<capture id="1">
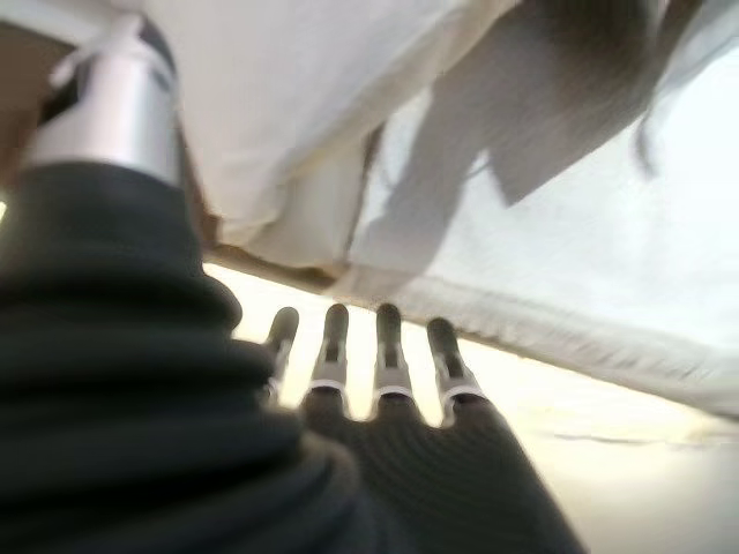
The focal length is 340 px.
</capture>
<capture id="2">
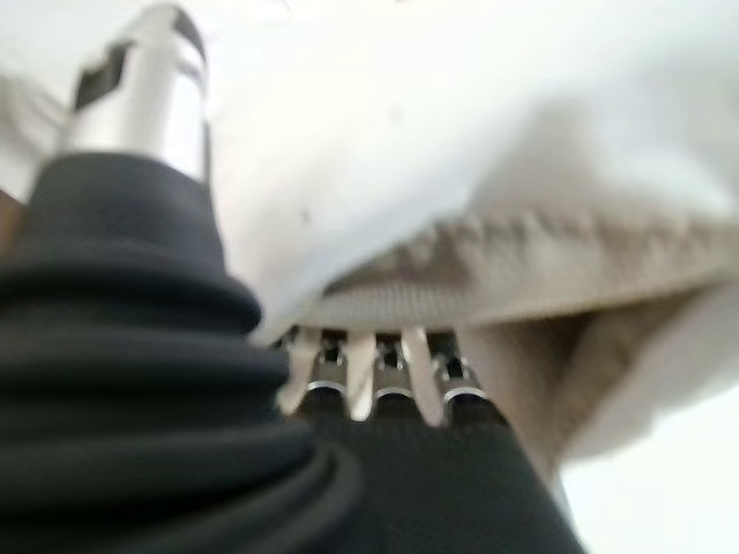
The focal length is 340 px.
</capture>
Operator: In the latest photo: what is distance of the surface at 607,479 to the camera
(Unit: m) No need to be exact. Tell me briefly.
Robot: 0.29 m or so.
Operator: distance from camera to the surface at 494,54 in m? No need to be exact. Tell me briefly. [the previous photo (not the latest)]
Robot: 0.28 m.
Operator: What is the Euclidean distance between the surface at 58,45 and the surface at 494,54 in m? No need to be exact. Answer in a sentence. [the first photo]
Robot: I get 0.40 m.
